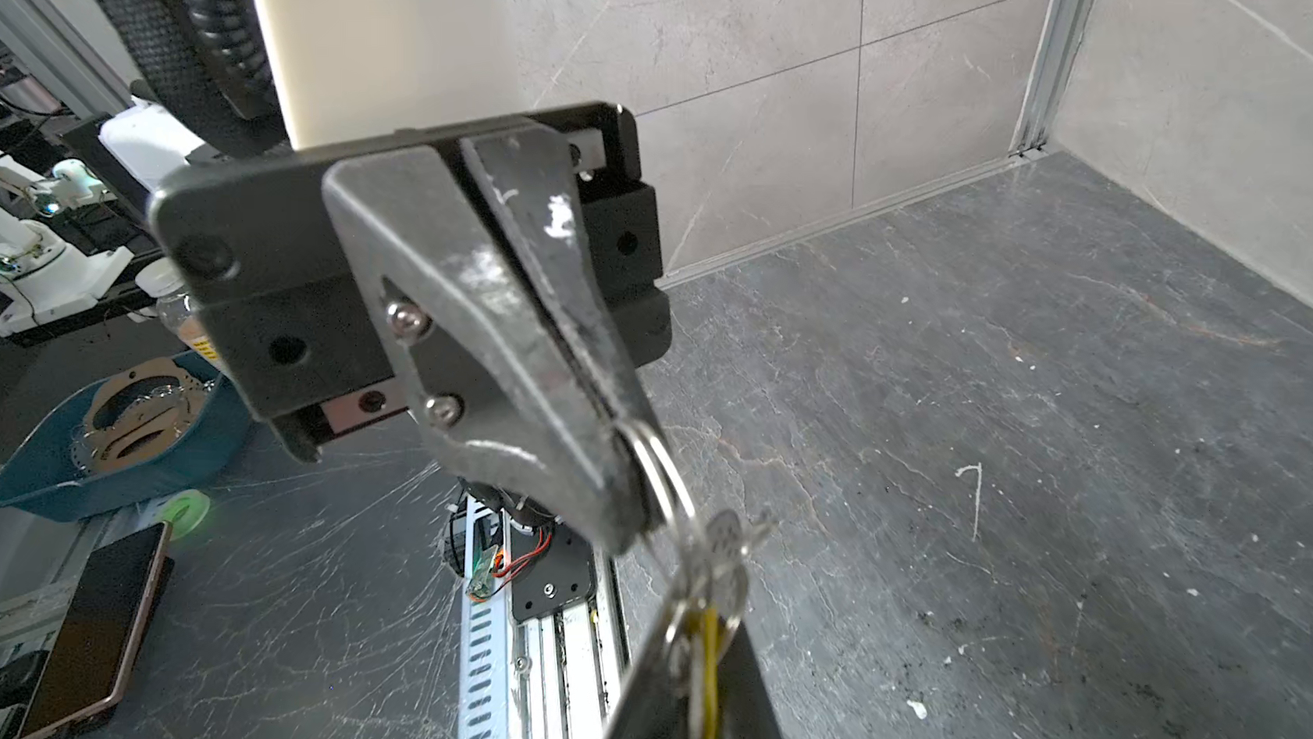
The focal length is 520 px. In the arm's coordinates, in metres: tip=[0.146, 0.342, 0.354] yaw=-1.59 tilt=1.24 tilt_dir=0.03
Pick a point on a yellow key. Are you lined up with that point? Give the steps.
Yellow key: pixel (710, 715)
Going straight down, the gripper lands: below the picture
Offset right in the picture ≈ 0.004 m
Offset up in the picture ≈ -0.014 m, ignoring height (the point only appears above the landing spot because of the viewpoint)
Picture right, in the arm's axes = (cos(yaw), sin(yaw)) = (cos(-1.59), sin(-1.59)) = (-0.019, -1.000)
Picture up, in the arm's axes = (-sin(yaw), cos(yaw)) = (1.000, -0.019)
Move = offset right · picture right + offset up · picture up = 0.004 · (-0.019, -1.000) + (-0.014) · (1.000, -0.019) = (-0.014, -0.004) m
Goal = tip + move = (0.146, 0.342) + (-0.014, -0.004) = (0.132, 0.338) m
Distance to move = √((-0.014)² + (-0.004)²) = 0.015 m
Lined up (within 0.02 m)? 0.015 < 0.02, so yes
